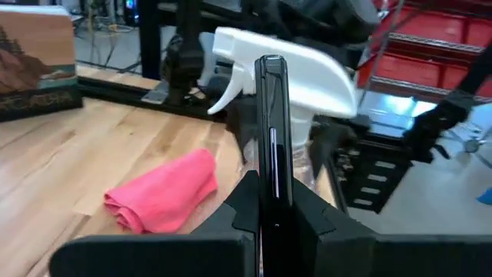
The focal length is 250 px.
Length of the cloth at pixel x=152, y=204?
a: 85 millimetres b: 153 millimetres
b
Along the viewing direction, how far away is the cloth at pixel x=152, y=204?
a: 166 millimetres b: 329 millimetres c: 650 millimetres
b
